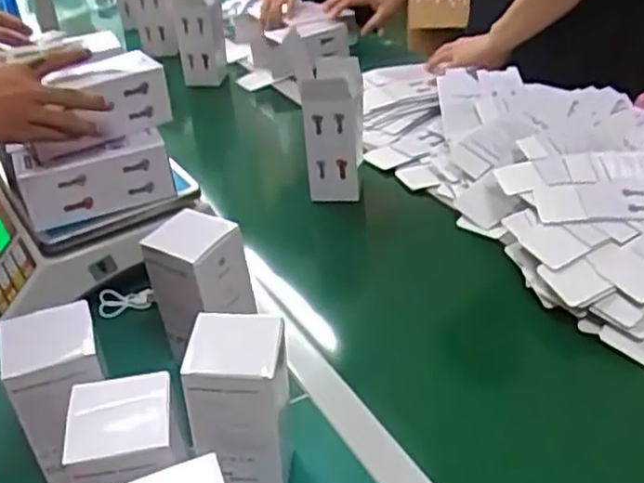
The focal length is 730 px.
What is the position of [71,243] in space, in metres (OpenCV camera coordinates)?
(-0.285, 0.003, 0.836)

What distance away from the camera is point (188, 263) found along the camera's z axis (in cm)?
67.3

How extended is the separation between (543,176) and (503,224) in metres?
0.08

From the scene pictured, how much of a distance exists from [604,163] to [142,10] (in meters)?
1.03

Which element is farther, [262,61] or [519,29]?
[262,61]

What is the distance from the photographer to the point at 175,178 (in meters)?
0.90

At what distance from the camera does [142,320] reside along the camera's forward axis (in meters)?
0.87

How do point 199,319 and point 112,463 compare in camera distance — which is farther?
point 199,319

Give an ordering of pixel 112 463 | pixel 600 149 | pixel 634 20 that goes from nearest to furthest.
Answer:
pixel 112 463 → pixel 600 149 → pixel 634 20

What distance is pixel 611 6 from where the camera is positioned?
1204 mm

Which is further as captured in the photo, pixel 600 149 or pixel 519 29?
pixel 519 29

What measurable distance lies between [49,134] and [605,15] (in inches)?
36.35

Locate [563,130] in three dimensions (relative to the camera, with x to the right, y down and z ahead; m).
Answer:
(0.342, -0.157, 1.026)

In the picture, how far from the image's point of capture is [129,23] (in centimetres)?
161.8

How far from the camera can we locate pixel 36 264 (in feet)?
2.73

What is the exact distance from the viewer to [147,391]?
1.814 ft

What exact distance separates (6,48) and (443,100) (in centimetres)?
67.3

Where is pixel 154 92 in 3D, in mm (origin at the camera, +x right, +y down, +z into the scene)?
(-192, -171, 841)

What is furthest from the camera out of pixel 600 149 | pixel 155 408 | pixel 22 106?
pixel 600 149

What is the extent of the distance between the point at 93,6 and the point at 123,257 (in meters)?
1.33

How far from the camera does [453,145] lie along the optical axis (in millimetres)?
1054

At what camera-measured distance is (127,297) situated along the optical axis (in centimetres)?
87.3

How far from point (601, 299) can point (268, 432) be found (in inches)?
16.03
